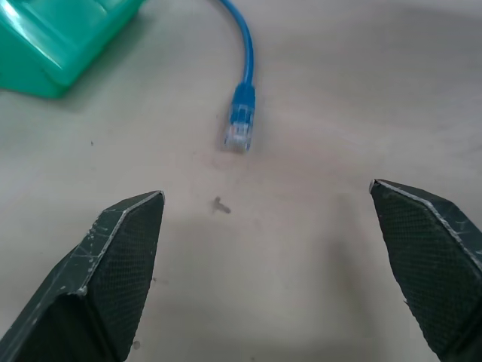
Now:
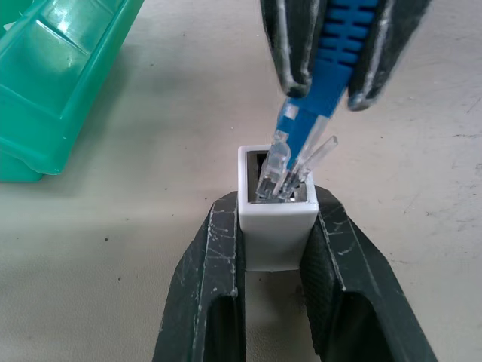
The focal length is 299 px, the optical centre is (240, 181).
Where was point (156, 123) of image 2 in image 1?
[150, 78]
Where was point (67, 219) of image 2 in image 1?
[69, 129]
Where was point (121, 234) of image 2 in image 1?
[102, 144]
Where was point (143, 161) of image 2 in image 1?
[132, 101]
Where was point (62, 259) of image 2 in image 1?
[58, 152]
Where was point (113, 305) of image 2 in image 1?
[83, 183]
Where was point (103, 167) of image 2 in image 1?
[103, 101]
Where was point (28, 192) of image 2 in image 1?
[48, 108]
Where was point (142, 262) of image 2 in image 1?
[110, 162]
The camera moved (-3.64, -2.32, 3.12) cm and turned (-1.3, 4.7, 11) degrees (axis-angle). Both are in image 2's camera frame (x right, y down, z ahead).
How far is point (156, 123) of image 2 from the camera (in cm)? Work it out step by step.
Same point in image 1: (150, 78)
Lens distortion: small
Without the rotation = (150, 78) rotated by (1.3, -4.7, -11) degrees = (102, 89)
Parallax in x = 102 − 156 = -54 px
Pixels from centre = 102 − 240 = -138 px
Depth = (focal length × move right − pixels from centre × move ahead) ÷ parallax = (299 × (-3.64) − (-138) × 3.12) ÷ (-54) = (-1088.36 − (-430.56)) ÷ (-54) = -657.8 ÷ (-54) = 12.2 cm
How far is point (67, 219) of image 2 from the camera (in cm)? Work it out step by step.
Same point in image 1: (69, 129)
Lens distortion: small
Without the rotation = (69, 129) rotated by (1.3, -4.7, -11) degrees = (26, 157)
Parallax in y = 157 − 219 = -62 px
Pixels from centre = 157 − 181 = -24 px
Depth = (focal length × move down − pixels from centre × move ahead) ÷ parallax = (299 × (-2.32) − (-24) × 3.12) ÷ (-62) = (-693.68 − (-74.88)) ÷ (-62) = -618.8 ÷ (-62) = 10.0 cm
